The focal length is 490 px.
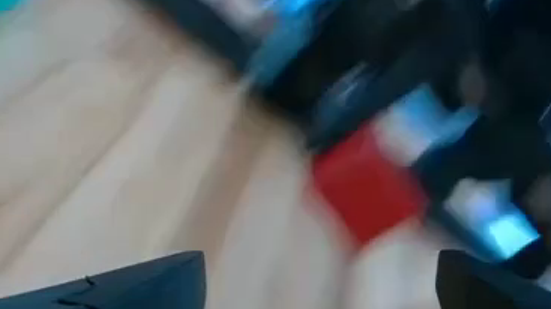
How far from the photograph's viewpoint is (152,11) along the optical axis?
1.642ft

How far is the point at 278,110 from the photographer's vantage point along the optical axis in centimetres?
53.2

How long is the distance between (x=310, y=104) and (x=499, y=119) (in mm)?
334

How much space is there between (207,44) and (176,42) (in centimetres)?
3.6

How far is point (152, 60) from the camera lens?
1.491 feet

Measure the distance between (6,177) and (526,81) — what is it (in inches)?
11.41

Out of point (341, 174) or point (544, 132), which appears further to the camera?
point (544, 132)

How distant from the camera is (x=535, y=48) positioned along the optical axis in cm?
19.6

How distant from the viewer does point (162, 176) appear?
1.241ft

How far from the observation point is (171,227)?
35.4 centimetres

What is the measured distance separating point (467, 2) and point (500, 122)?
51 millimetres

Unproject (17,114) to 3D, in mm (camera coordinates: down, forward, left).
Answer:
(-27, 331, 175)

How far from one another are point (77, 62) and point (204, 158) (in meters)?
0.127

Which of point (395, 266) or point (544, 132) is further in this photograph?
point (395, 266)

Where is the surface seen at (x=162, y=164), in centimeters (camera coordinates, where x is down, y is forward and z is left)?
(0.8, 38.6, 8.9)

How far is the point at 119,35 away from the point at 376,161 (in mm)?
347

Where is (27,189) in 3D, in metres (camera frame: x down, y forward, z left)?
(0.022, 0.303, 0.155)

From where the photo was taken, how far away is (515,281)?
0.086 meters

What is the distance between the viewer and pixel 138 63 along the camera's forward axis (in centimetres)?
44.1

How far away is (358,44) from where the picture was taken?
49.2 cm

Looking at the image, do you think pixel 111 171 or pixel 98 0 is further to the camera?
pixel 98 0

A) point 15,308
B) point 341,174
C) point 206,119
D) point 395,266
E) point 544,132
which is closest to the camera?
point 15,308

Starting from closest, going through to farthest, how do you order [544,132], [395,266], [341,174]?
[341,174] < [544,132] < [395,266]
